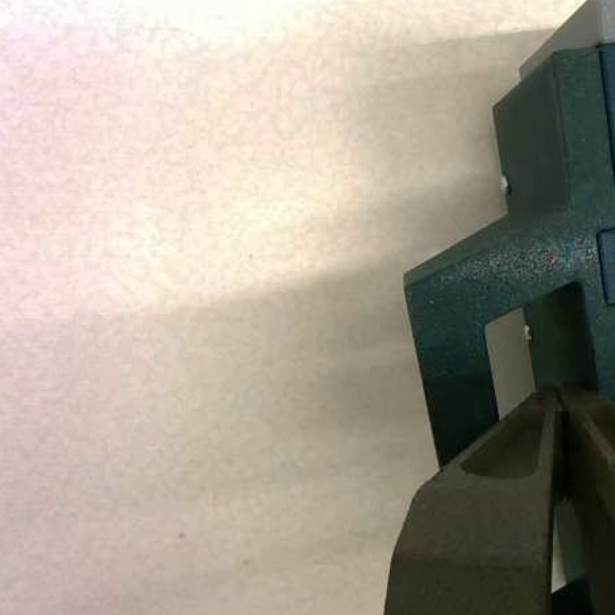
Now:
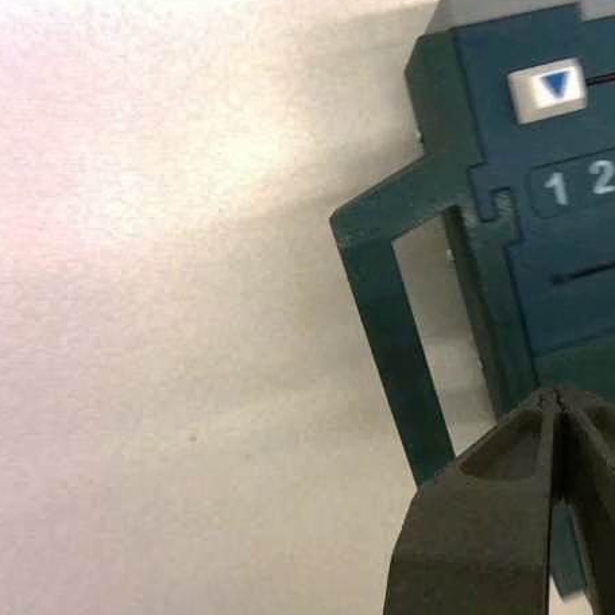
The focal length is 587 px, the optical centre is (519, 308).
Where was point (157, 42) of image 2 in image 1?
[200, 49]
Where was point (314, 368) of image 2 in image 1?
[342, 457]
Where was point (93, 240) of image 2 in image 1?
[90, 281]
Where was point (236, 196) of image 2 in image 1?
[272, 240]
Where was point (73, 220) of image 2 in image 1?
[68, 254]
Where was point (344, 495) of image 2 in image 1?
out of view
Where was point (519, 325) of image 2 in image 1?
out of view
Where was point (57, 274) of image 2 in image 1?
[39, 319]
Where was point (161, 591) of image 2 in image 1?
out of view
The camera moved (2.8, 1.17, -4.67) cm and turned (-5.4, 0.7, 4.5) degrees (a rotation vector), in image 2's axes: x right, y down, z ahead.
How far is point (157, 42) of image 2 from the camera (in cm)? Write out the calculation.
In image 1: (200, 49)
Lens distortion: small
Without the rotation = (200, 49) rotated by (5.4, -0.7, -4.5) degrees = (153, 6)
Disparity in y = 6 - 42 = -36 px
Pixels from centre = 6 - 308 = -302 px
Depth = (focal length * move down - pixels from centre * move ahead) / disparity = (587 * 1.17 - (-302) * (-4.67)) / (-36) = (686.79 - 1410.34) / (-36) = -723.55 / (-36) = 20.1 cm
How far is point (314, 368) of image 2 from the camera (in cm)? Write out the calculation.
In image 1: (342, 457)
Lens distortion: small
Without the rotation = (342, 457) rotated by (5.4, -0.7, -4.5) degrees = (348, 413)
Disparity in y = 413 - 368 = 45 px
Pixels from centre = 413 - 308 = 105 px
Depth = (focal length * move down - pixels from centre * move ahead) / disparity = (587 * 1.17 - 105 * (-4.67)) / 45 = (686.79 - (-490.35)) / 45 = 1177.14 / 45 = 26.2 cm
